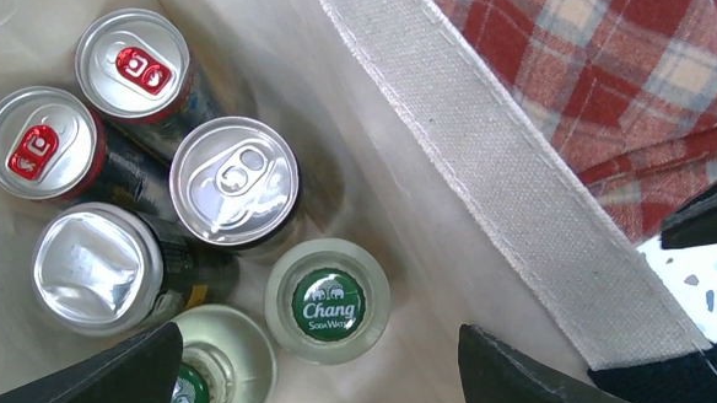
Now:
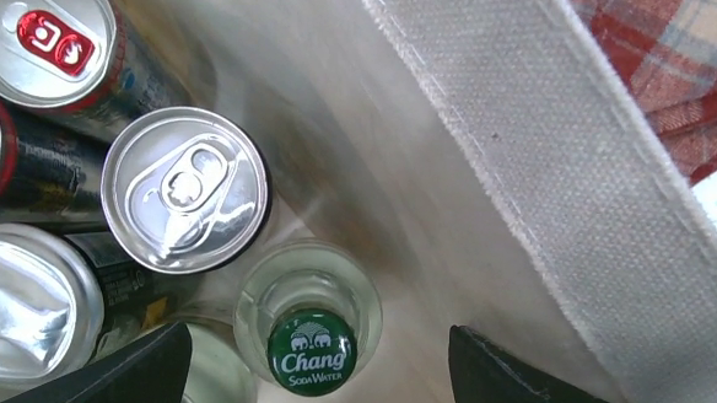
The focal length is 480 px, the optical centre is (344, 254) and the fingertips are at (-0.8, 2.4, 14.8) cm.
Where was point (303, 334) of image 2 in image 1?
[321, 288]
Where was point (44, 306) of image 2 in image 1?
[119, 266]
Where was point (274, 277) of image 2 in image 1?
[300, 258]
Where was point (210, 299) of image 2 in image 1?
[242, 305]
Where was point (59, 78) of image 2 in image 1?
[143, 96]
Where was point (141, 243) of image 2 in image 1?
[197, 221]
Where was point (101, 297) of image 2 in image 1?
[161, 264]
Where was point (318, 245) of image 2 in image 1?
[338, 238]
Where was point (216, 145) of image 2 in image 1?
[260, 147]
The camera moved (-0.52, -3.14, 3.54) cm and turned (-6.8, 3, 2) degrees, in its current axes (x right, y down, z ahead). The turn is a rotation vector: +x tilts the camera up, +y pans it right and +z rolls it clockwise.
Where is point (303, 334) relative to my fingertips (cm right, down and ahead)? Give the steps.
In image 1: (321, 288)
Lens distortion: small
With the camera's turn undone = (321, 288) rotated by (6.8, -3, -2) degrees = (296, 232)
Shift in y = 232 - 334 = -102 px
Pixels from centre = 232 - 254 = -22 px
Depth = (focal length * move down - pixels from centre * move ahead) / shift = (480 * (-3.14) - (-22) * 3.54) / (-102) = (-1507.2 - (-77.88)) / (-102) = -1429.32 / (-102) = 14.0 cm
Right of the camera = (x - centre x) * depth / focal length = (303 - 344) * 14.0 / 480 = -1.2 cm
Down from the camera = (y - centre y) * depth / focal length = (334 - 254) * 14.0 / 480 = 2.3 cm
Offset = (right, down, depth) - fingertips = (-1.2, 2.3, 14.0) - (-0.8, 2.4, 14.8) = (-0.4, -0.1, -0.8) cm
Between the fingers? yes
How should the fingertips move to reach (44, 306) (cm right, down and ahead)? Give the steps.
In image 1: (119, 266)
Lens distortion: small
With the camera's turn undone = (119, 266) rotated by (6.8, -3, -2) degrees = (86, 217)
Shift in y = 217 - 306 = -89 px
Pixels from centre = 217 - 254 = -37 px
Depth = (focal length * move down - pixels from centre * move ahead) / shift = (480 * (-3.14) - (-37) * 3.54) / (-89) = (-1507.2 - (-130.98)) / (-89) = -1376.22 / (-89) = 15.5 cm
Right of the camera = (x - centre x) * depth / focal length = (44 - 344) * 15.5 / 480 = -9.7 cm
Down from the camera = (y - centre y) * depth / focal length = (306 - 254) * 15.5 / 480 = 1.7 cm
Offset = (right, down, depth) - fingertips = (-9.7, 1.7, 15.5) - (-0.8, 2.4, 14.8) = (-8.9, -0.7, 0.7) cm
Between the fingers? no
